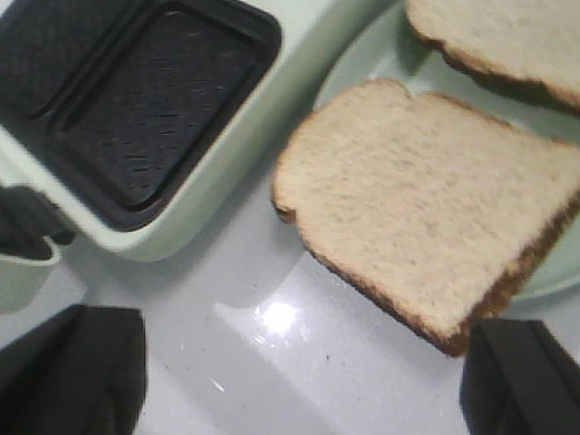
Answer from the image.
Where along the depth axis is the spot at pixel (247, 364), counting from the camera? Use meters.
0.329 meters
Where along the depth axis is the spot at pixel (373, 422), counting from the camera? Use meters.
0.287 meters
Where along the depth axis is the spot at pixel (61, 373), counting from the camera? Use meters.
0.092 meters
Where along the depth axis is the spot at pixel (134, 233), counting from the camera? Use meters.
0.318 meters
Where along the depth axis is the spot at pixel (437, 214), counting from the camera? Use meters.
0.286 meters
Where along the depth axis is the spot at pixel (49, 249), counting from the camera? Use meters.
0.298 meters
